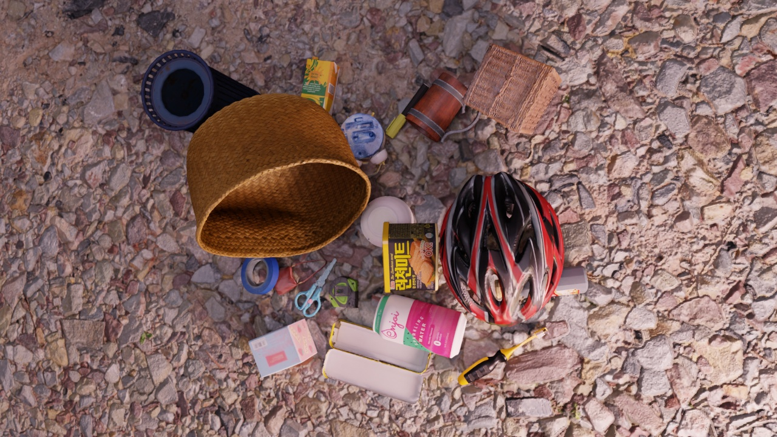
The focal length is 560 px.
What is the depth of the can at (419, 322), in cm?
106.3
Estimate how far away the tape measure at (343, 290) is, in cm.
112.4
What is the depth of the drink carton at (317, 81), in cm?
113.8
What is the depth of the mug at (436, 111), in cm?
106.8
